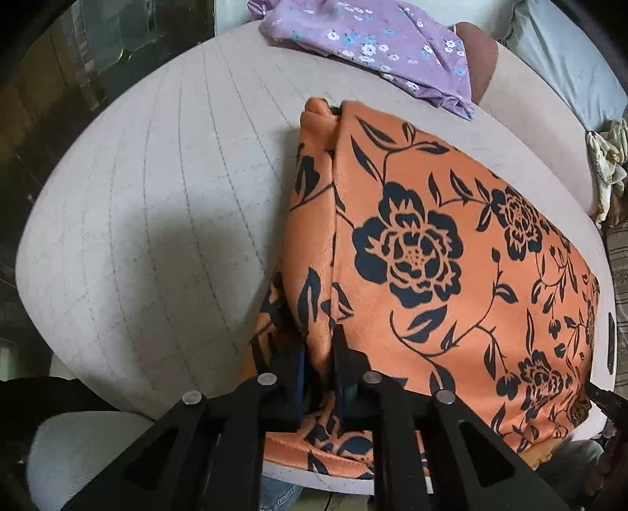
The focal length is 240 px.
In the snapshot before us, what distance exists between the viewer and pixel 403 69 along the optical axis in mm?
260

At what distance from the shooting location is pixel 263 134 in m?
0.20

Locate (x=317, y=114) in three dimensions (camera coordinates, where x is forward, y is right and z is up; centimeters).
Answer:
(14.8, 0.2, 10.9)

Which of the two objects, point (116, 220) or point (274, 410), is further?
point (116, 220)

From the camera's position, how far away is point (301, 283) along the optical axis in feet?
0.35

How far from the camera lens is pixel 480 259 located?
0.15m

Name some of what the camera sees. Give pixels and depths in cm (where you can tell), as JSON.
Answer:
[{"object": "orange floral garment", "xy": [432, 256], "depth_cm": 13.9}, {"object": "round cushion", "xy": [137, 220], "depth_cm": 14.6}, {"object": "purple garment", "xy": [373, 43]}]

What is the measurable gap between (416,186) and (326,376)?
129 mm

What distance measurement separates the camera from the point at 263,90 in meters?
0.23

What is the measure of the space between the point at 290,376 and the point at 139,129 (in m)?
0.28

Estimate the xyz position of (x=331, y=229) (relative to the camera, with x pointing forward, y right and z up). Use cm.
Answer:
(11.5, 0.8, 1.8)

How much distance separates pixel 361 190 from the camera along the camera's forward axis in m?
0.13

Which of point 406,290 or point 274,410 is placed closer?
point 274,410

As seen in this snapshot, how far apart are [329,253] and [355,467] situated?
0.383 ft

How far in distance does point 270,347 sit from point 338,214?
7.6 cm

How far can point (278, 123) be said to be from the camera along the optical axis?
0.20 meters

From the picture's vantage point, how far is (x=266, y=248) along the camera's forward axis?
0.15m

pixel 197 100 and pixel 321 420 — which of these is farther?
pixel 197 100
